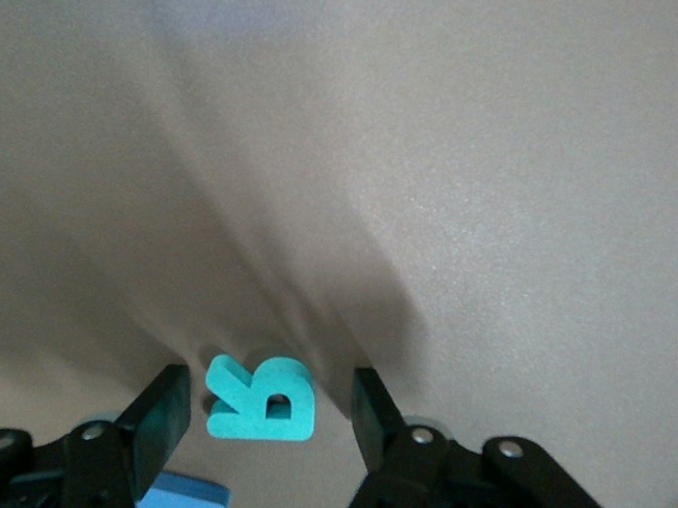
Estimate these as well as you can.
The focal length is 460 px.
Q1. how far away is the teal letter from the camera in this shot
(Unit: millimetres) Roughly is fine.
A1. about 144 millimetres

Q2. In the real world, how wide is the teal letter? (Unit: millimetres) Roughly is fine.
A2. about 30 millimetres

